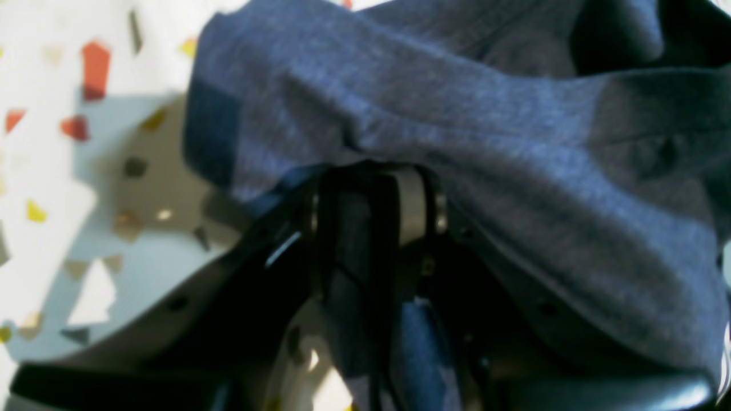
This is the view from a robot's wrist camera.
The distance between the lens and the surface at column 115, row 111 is 10.2 cm.
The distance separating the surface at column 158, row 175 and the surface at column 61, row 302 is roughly 4.9 cm.
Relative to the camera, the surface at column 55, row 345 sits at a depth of 9.5 cm.
